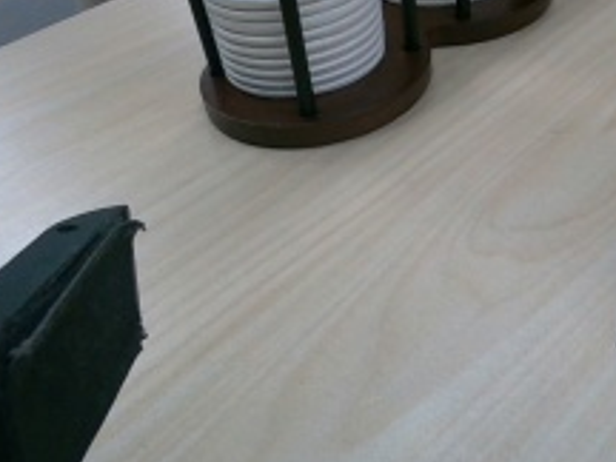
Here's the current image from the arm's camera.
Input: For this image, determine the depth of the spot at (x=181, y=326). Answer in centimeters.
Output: The camera is 18.9 cm from the spot at (x=181, y=326).
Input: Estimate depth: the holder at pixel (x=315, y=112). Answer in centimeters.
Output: I'd say 24.3 cm.
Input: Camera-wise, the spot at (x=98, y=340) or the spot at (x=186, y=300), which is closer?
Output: It's the spot at (x=98, y=340).
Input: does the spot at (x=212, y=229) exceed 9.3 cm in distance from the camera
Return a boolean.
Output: True
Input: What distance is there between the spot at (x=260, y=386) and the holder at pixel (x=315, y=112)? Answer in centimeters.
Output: Looks like 11.6 cm.
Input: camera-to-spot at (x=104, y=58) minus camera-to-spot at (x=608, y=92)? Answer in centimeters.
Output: That's about 10.0 cm.
